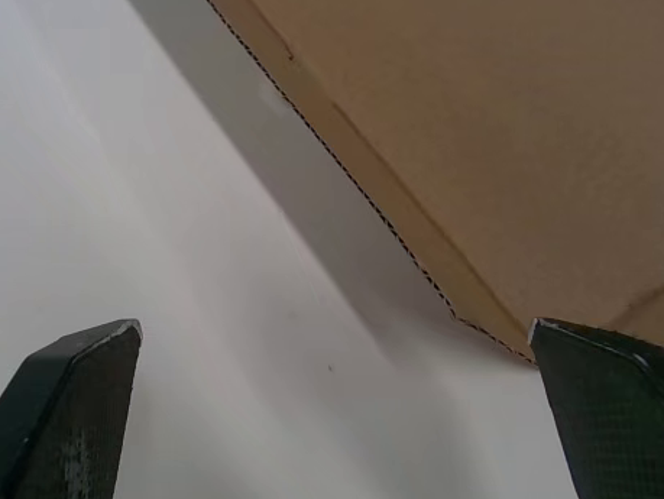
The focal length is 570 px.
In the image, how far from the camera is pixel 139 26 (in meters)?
0.195

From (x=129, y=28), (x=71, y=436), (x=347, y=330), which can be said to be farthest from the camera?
(x=129, y=28)

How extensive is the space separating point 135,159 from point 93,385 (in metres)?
0.113

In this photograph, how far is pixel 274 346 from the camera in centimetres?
15.2

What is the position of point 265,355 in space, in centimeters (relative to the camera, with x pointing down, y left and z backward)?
(2.8, 1.8, -15.0)

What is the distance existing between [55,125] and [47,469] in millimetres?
144

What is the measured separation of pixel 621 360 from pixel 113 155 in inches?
5.87

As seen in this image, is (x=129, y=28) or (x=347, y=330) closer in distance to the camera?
(x=347, y=330)

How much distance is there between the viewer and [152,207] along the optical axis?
0.547ft

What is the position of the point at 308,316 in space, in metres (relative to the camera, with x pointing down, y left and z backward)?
(0.018, 0.007, -0.156)

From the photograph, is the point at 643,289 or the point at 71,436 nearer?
the point at 71,436

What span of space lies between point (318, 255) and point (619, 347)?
95mm

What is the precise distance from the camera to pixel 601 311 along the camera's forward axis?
15.5 cm

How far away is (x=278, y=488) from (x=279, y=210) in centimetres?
7.7

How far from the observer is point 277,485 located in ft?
0.447

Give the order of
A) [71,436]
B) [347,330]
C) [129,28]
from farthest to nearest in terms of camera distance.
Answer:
1. [129,28]
2. [347,330]
3. [71,436]

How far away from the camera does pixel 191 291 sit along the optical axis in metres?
0.156

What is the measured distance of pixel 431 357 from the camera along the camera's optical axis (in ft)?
0.503

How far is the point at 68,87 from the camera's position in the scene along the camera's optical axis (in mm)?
183

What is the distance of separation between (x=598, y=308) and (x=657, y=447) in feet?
0.300

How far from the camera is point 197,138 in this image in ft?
0.585

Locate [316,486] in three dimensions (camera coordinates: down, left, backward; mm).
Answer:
(58, 4, -137)
